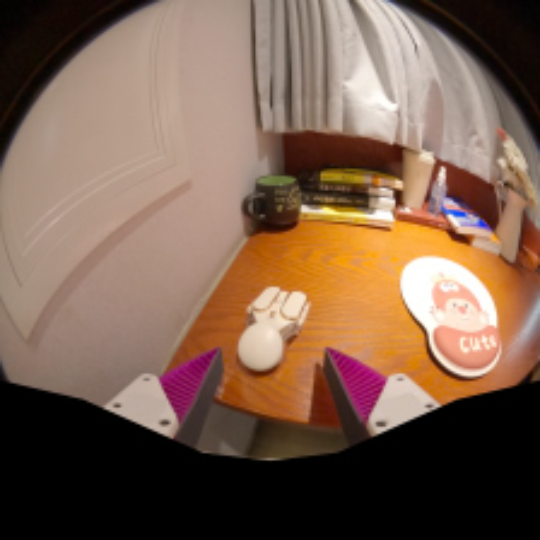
The small white mouse has a width of 43mm.
For the small white mouse versus the dark mug, the deeper object is the dark mug.
